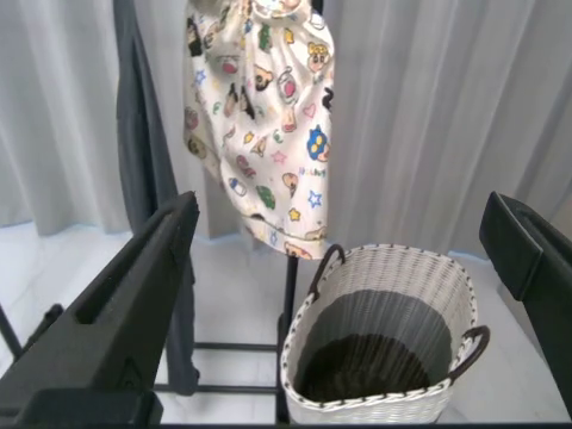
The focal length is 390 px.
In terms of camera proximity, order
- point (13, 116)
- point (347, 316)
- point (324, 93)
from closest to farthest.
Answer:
1. point (324, 93)
2. point (347, 316)
3. point (13, 116)

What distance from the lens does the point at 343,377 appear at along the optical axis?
3.614ft

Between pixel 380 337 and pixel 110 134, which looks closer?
pixel 380 337

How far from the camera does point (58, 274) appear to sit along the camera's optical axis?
55.34 inches

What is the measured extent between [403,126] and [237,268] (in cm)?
81.4

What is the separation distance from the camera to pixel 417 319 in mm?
1019

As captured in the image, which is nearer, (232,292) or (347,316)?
(347,316)

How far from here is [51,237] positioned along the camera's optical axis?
5.116 feet

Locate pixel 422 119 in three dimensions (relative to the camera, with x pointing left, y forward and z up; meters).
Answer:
(-0.473, 1.294, 0.328)

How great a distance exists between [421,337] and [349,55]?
0.883m

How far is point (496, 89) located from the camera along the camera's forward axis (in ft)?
4.056

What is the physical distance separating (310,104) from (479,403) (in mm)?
1052

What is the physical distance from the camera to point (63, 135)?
1.452 m

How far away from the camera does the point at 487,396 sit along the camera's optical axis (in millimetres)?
1126

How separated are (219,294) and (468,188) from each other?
40.76 inches

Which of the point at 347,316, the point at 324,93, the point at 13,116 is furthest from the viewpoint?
the point at 13,116

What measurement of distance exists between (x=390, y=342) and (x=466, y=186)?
72.9cm

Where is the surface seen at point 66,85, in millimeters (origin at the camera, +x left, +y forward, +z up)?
(733, 1323, 433)

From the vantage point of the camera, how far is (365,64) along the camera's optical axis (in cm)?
122.7

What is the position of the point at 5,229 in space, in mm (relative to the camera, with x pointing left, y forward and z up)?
(1104, 1571, -59)

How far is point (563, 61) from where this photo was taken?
119.8cm

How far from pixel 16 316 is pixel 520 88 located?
5.907 ft
